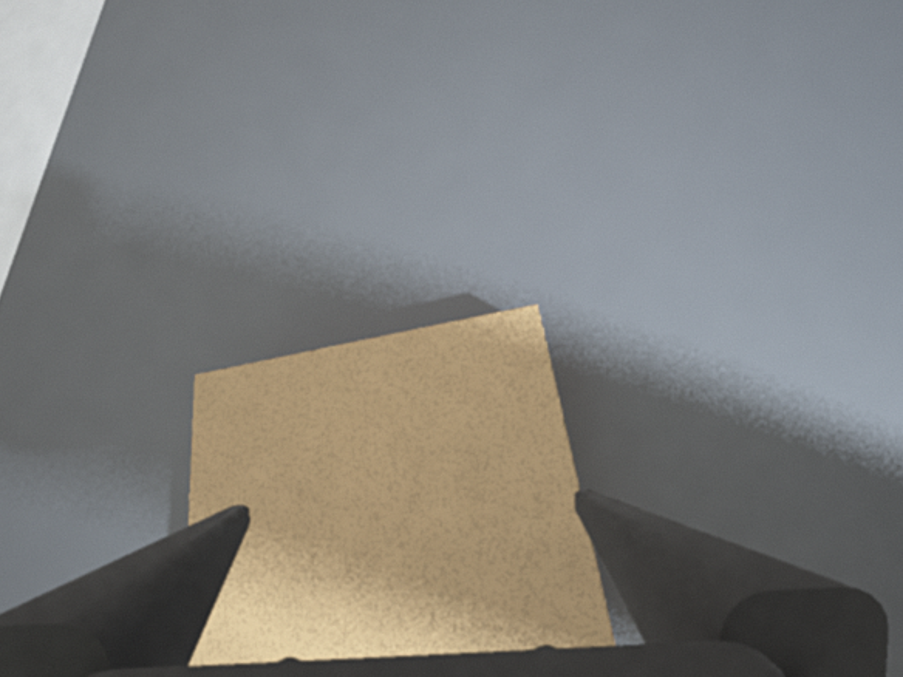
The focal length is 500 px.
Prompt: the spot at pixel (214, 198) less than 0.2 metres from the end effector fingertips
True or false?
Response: False

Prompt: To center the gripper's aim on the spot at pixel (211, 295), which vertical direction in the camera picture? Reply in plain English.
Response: In the camera picture, the vertical way to aim at the spot at pixel (211, 295) is up.

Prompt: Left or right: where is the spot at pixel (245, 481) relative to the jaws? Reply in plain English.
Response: The spot at pixel (245, 481) lies to the gripper's left.

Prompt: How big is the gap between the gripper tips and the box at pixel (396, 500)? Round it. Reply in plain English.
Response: From the end effector fingertips to the box it is 0.11 metres.

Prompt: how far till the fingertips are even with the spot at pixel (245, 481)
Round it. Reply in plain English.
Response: Along where the gripper points, the separation between its tips and the spot at pixel (245, 481) is 0.13 metres.

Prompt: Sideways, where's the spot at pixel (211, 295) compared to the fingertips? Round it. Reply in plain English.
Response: Laterally, the spot at pixel (211, 295) lies away from the gripper tips by 0.15 metres left.

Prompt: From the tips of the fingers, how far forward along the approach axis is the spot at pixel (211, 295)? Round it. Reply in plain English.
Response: For the fingertips to be even with the spot at pixel (211, 295), the arm must advance 0.25 metres.

